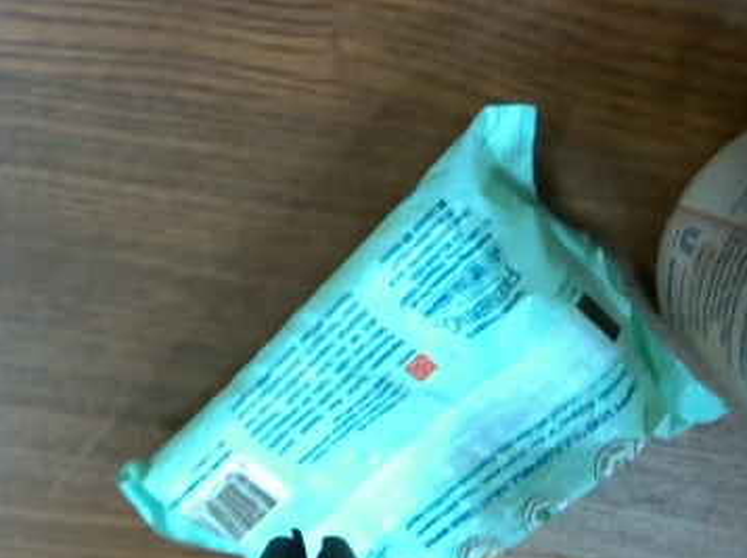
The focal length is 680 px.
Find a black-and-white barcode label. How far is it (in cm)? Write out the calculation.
Pixel: (243, 492)
Edge pixels: (215, 479), (258, 522)
Size in the image = √((258 − 215)² + (522 − 479)²) = 61 px
Actual size ≈ 1.4 cm
Depth = focal length × actual size / size in the image = 680 × 1.4 / 61 = 15.6 cm
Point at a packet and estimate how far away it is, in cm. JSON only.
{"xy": [467, 381], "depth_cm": 14.4}
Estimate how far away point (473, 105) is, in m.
0.147
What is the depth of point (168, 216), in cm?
15.6
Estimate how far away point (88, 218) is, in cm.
15.6
